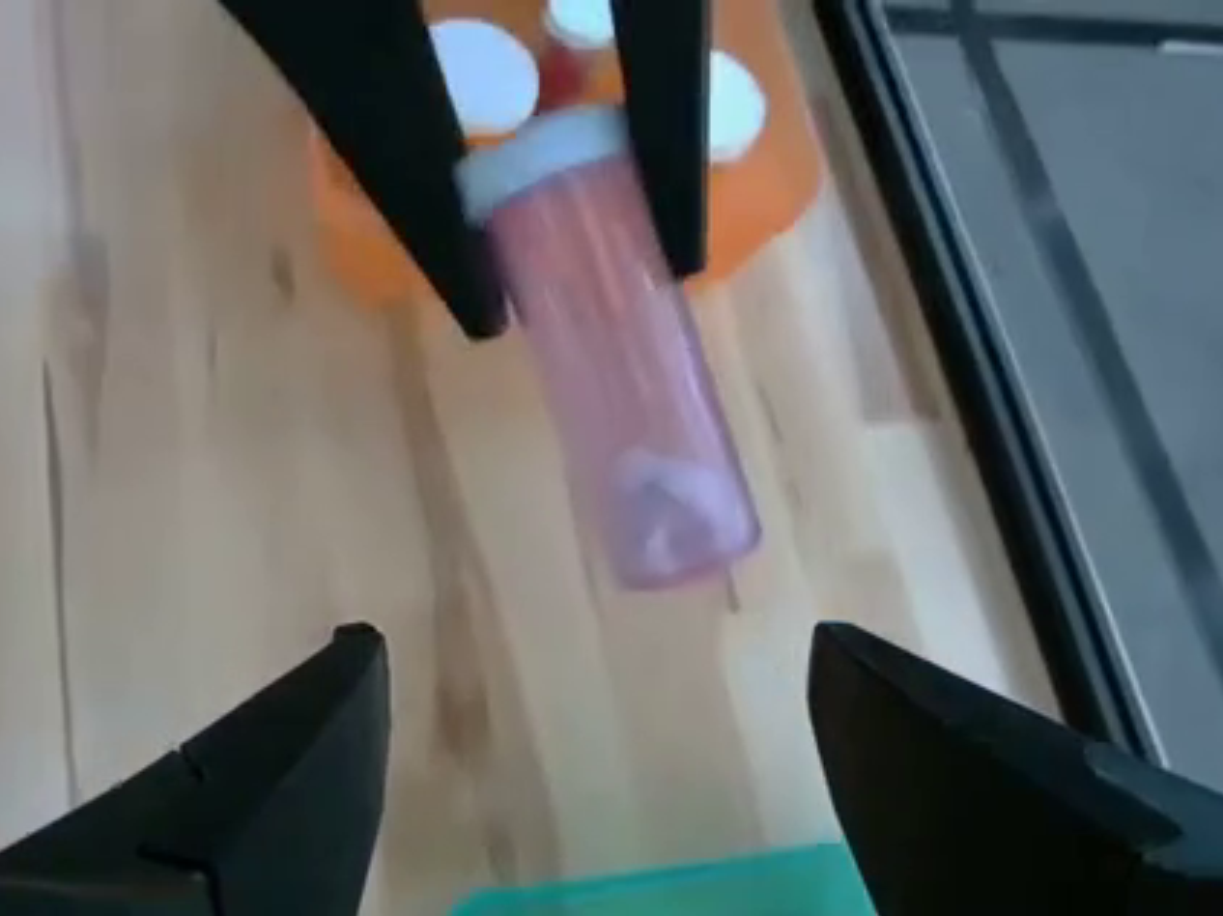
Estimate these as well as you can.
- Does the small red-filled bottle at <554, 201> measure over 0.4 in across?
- Yes
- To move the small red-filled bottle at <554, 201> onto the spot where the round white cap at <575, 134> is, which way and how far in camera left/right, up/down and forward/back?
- 0.1 in right, 0.3 in up, 0.1 in back
